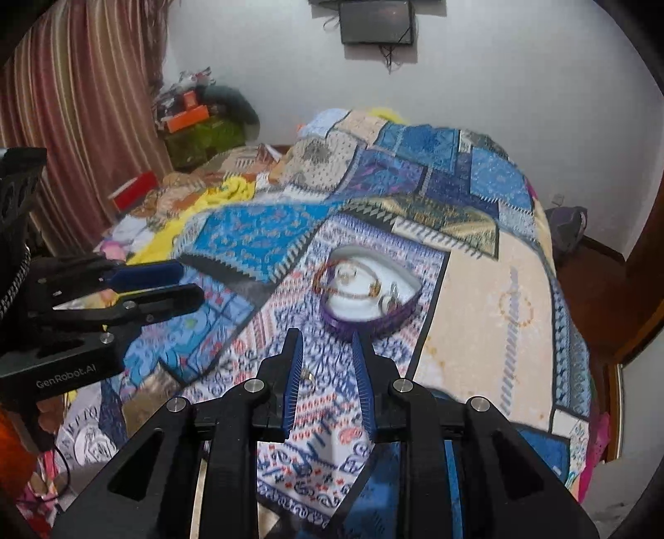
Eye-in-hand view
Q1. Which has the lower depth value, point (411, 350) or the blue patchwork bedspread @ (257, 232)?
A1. It looks like point (411, 350) is nearer.

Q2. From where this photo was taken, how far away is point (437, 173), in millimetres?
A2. Somewhere near 608 millimetres.

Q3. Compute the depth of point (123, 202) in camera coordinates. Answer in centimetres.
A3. Around 93.7 centimetres.

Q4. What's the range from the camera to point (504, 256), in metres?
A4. The camera is 0.304 metres from point (504, 256).

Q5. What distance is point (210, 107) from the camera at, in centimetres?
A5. Depth: 127.8 centimetres.

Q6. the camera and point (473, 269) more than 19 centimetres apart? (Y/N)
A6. Y

